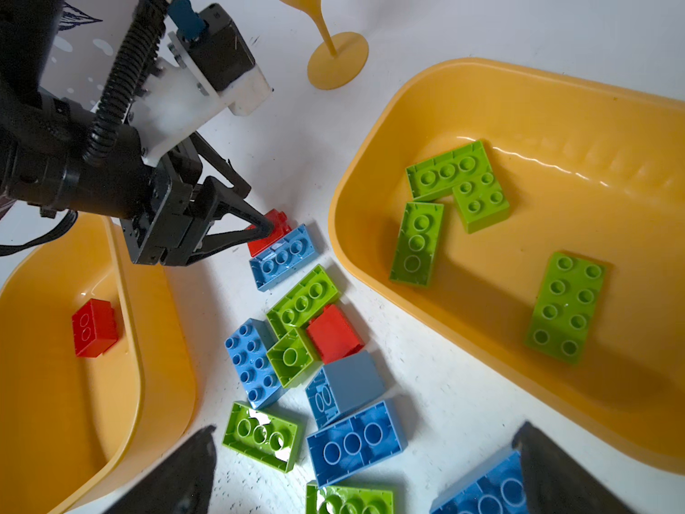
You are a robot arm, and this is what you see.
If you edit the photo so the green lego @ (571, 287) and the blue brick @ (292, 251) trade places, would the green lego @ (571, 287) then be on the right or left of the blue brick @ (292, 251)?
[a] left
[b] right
[a] left
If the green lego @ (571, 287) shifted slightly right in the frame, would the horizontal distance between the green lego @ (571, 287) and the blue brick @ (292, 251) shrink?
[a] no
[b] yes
[a] no
